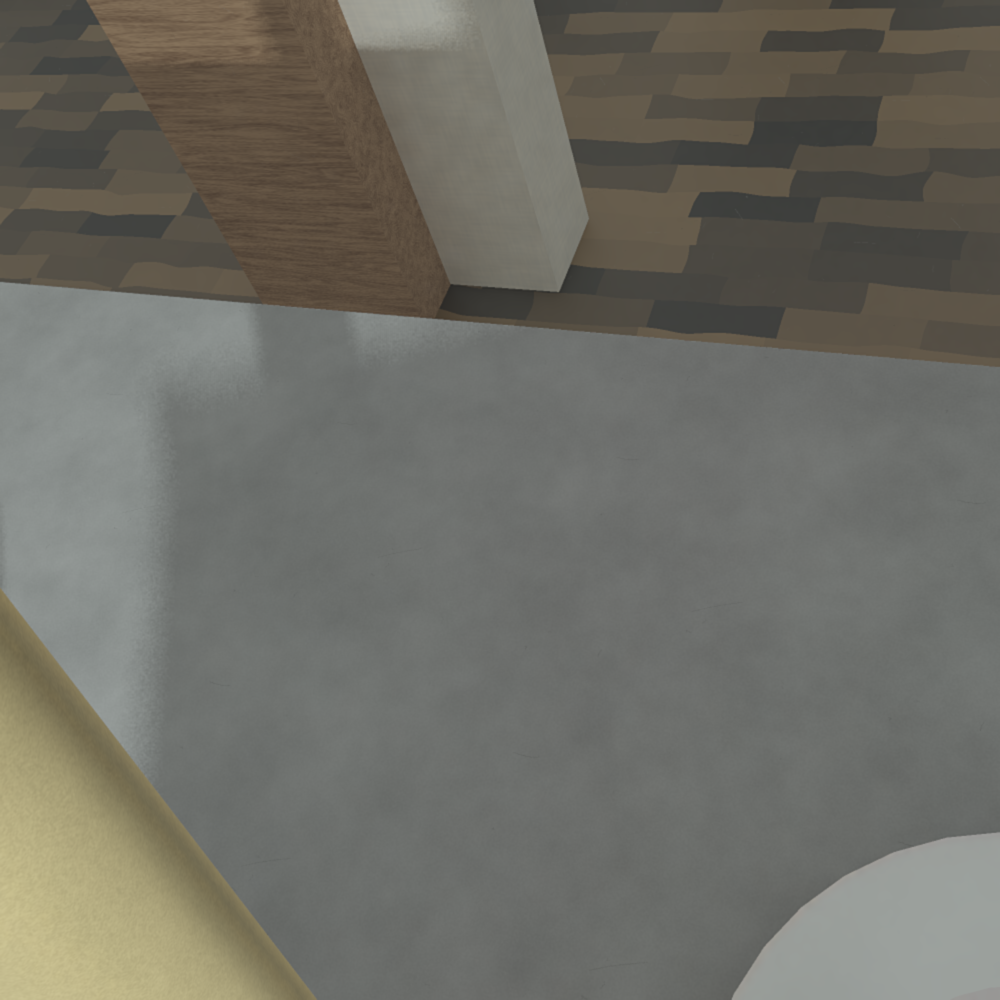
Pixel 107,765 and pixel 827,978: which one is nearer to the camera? pixel 107,765
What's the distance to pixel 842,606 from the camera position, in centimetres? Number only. 50.0
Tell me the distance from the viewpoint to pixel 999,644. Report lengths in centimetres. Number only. 47.4
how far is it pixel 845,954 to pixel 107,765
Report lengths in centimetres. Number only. 32.8
